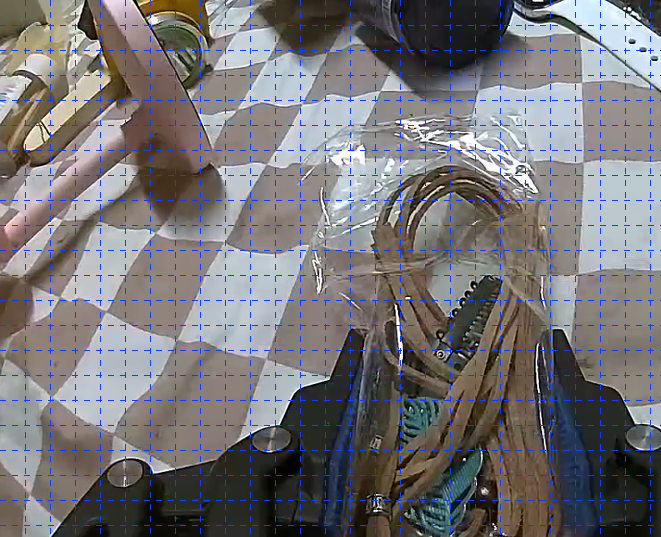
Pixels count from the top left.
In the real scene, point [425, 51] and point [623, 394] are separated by 15.2 cm, point to point.
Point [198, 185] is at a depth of 20.8 cm.
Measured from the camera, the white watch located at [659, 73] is 14.8 cm away.
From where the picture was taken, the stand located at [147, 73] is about 16.4 cm away.
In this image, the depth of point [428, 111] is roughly 18.4 cm.
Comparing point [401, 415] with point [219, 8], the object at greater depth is point [219, 8].
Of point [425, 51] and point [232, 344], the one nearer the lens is point [232, 344].
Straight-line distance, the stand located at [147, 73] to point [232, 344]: 9.9 cm.
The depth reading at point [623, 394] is 10.3 cm.
